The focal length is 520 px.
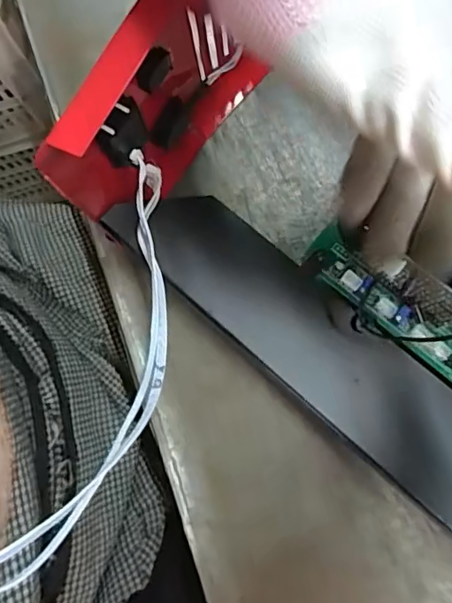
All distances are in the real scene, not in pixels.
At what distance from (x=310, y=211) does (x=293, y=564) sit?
19.7 cm

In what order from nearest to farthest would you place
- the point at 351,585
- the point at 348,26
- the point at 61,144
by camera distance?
1. the point at 348,26
2. the point at 61,144
3. the point at 351,585

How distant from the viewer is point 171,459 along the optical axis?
1.062 ft

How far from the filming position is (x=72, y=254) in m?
0.44

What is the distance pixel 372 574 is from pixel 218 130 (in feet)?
0.89

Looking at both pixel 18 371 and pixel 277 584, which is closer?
pixel 277 584

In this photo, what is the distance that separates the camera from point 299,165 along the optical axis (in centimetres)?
33.9

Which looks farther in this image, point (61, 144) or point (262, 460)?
point (262, 460)

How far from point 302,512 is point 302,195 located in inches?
7.18

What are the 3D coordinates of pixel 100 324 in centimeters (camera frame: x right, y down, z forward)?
(-9.7, 1.2, 42.5)

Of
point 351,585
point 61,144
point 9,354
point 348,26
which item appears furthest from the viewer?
point 9,354

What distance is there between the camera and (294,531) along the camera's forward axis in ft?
1.05

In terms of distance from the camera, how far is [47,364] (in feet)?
1.24

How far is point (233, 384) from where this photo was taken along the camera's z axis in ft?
1.08

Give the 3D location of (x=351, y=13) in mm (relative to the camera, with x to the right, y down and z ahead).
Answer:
(32, -74, 121)

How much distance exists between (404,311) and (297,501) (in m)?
0.12

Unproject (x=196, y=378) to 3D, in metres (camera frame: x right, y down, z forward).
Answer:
(-0.017, 0.041, 0.329)

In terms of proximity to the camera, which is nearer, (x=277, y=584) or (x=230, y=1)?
(x=230, y=1)

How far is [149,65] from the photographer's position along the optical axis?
234 millimetres

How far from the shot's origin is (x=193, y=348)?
33.4cm

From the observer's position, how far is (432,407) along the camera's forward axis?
1.091ft

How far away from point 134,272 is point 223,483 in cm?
13.2

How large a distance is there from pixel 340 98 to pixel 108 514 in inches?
13.92
